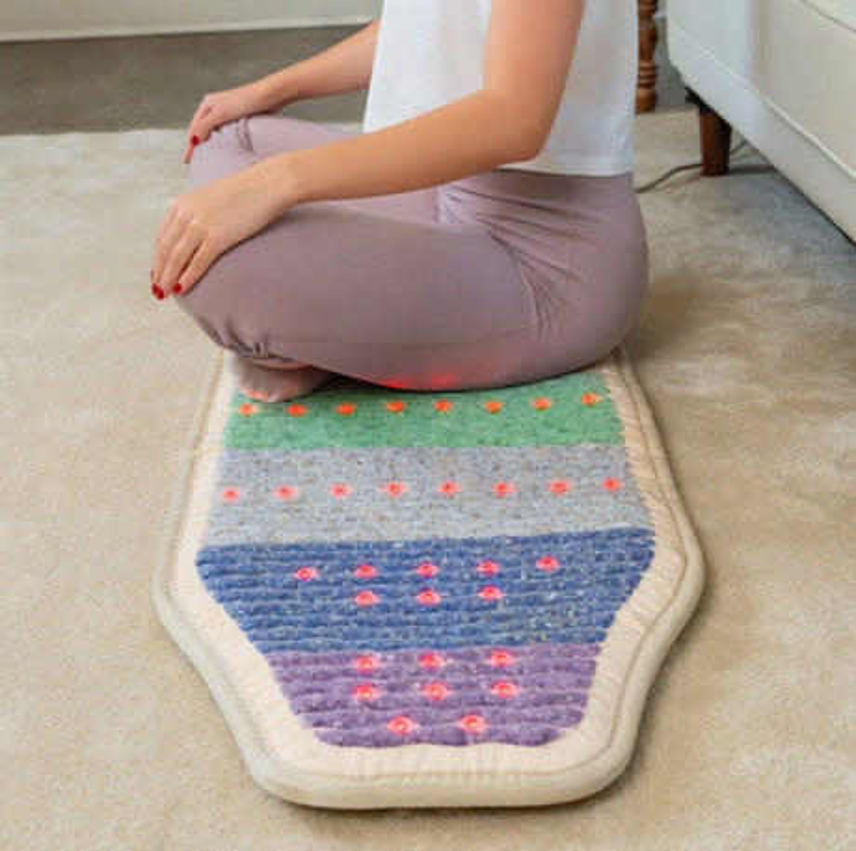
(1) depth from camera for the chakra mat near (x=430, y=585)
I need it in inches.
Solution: 81.8in
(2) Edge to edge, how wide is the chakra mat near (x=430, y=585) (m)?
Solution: 0.530m
